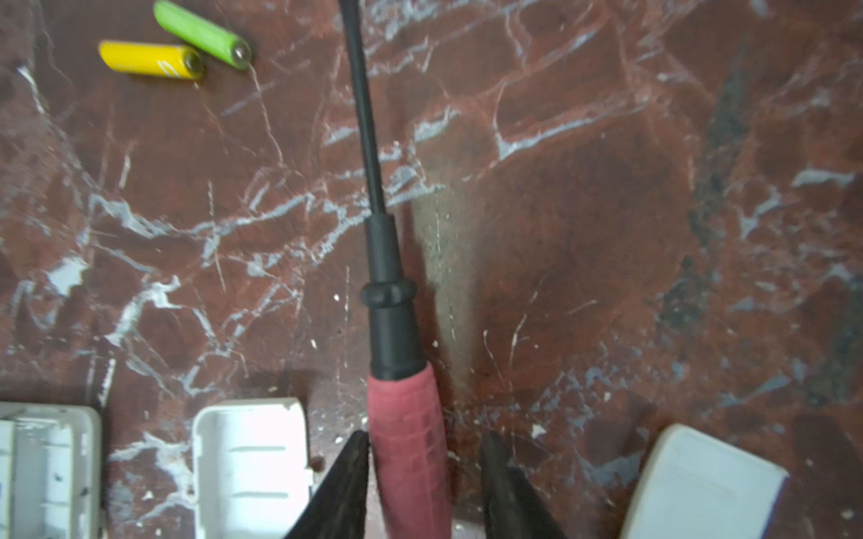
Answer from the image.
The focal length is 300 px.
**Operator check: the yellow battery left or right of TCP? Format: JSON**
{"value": "left"}

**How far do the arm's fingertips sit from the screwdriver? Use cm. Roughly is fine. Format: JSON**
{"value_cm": 2}

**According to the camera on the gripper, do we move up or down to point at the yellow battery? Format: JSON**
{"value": "up"}

